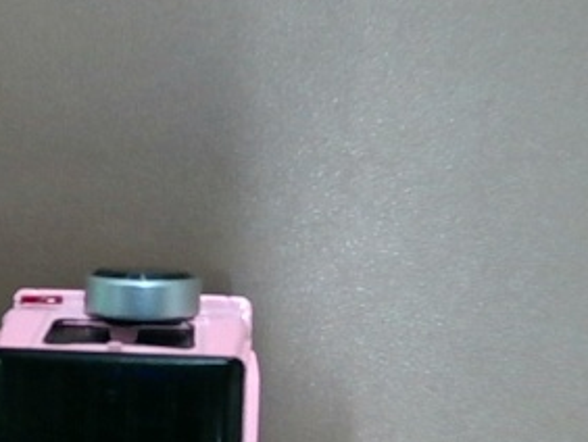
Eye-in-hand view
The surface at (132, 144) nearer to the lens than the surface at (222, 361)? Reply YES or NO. NO
